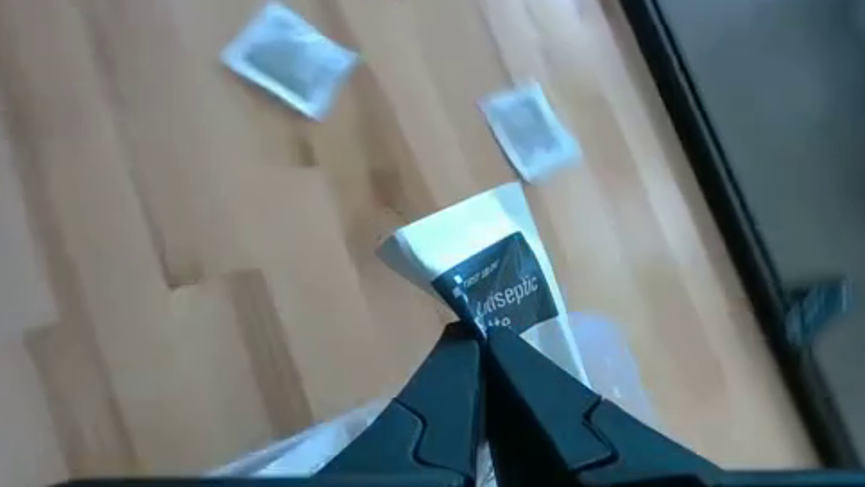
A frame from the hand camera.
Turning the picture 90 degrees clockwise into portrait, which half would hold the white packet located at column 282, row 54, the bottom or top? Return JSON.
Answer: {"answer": "top"}
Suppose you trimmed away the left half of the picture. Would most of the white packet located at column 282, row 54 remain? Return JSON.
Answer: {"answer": "no"}
